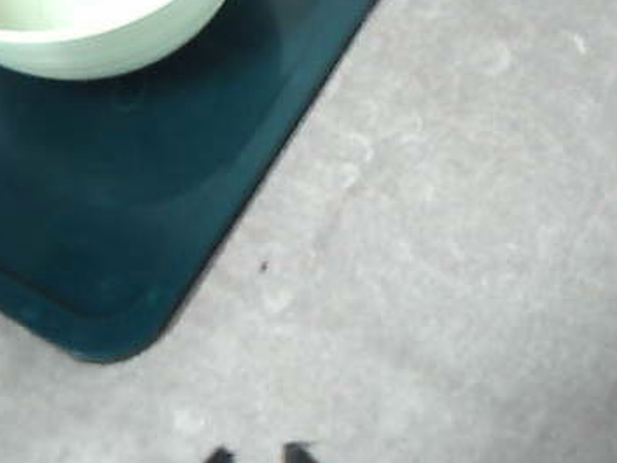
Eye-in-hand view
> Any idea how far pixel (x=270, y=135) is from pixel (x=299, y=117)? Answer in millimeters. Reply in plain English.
Between pixel (x=270, y=135) and pixel (x=299, y=117), the distance is 15 mm.
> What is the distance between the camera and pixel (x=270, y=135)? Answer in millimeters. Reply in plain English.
The estimated depth of pixel (x=270, y=135) from the camera is 290 mm.
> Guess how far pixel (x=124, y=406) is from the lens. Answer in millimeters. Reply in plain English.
The range from the camera to pixel (x=124, y=406) is 259 mm.
